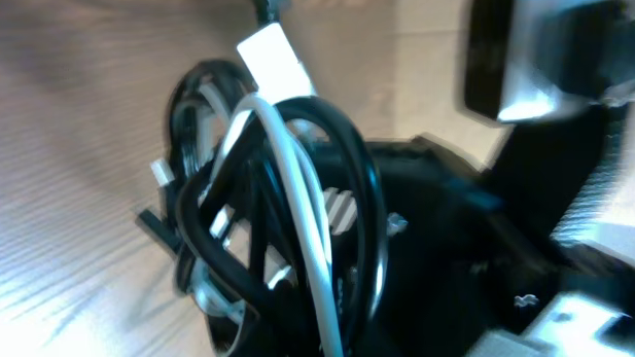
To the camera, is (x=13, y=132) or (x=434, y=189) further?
(x=13, y=132)

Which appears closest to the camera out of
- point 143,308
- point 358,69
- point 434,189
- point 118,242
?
point 434,189

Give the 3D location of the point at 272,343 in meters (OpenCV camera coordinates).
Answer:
(-0.008, 0.030, 0.061)

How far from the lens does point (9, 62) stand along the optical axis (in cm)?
18.3

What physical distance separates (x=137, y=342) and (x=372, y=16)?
0.61m

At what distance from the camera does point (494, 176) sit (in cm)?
11.5

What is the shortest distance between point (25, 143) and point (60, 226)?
0.187 ft

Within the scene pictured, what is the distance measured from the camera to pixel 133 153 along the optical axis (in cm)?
25.3

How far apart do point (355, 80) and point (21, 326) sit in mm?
534

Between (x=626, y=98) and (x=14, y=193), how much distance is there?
0.28m

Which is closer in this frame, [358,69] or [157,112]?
[157,112]

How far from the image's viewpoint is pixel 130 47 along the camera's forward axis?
0.24 m

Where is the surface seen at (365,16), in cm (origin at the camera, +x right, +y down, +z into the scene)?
(8.6, -28.8, 59.4)

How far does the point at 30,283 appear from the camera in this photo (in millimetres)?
207

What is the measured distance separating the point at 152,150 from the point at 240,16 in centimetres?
16.0

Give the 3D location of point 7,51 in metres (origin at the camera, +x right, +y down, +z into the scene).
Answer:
(-0.169, -0.069, 0.182)

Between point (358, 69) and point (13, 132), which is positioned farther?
point (358, 69)

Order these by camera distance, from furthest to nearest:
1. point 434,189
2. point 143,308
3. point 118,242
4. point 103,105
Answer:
1. point 143,308
2. point 118,242
3. point 103,105
4. point 434,189

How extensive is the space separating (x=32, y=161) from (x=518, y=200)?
0.25 meters

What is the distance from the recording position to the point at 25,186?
197mm

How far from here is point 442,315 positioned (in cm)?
9.8

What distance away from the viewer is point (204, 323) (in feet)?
1.14

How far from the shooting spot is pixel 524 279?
0.08 m
